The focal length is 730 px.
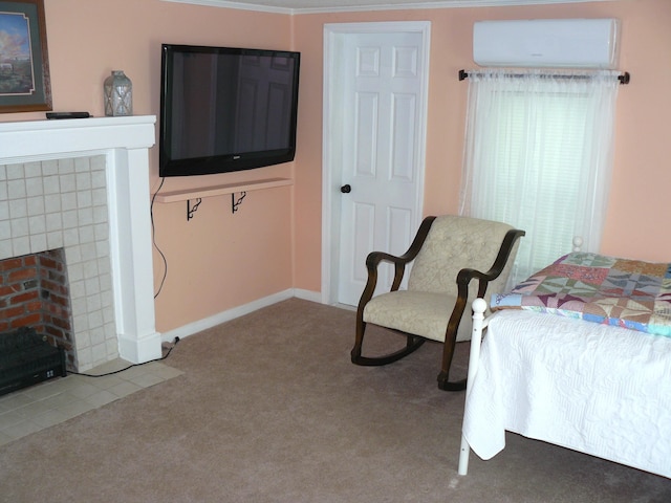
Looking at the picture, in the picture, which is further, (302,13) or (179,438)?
(302,13)

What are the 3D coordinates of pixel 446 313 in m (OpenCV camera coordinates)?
(0.59, 0.33, 3.87)

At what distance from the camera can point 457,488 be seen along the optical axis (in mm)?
3082

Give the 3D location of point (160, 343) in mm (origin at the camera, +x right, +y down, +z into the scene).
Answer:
(-1049, 551, 4383)

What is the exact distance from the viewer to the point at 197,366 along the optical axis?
4.27m

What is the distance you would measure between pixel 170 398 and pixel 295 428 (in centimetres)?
73

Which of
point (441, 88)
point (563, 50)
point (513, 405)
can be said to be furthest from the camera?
point (441, 88)

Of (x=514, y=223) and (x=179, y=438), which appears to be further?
(x=514, y=223)

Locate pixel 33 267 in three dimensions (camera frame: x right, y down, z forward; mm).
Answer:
(-1703, 91, 4105)

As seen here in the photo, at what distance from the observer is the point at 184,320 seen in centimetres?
473

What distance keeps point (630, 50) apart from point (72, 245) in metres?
3.19

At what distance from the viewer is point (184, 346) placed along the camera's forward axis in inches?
179

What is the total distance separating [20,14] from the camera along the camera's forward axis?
3.46 m

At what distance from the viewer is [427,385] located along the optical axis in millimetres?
4066

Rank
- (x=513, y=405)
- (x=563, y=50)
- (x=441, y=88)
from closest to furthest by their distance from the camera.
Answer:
1. (x=513, y=405)
2. (x=563, y=50)
3. (x=441, y=88)

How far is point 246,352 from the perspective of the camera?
4.48 meters

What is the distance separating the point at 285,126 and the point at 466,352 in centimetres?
195

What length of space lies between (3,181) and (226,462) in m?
1.76

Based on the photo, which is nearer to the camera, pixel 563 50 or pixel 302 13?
pixel 563 50

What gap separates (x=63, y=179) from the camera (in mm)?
3854

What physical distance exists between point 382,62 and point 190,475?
3004 mm

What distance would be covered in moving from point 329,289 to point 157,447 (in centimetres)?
227

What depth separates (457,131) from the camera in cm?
459
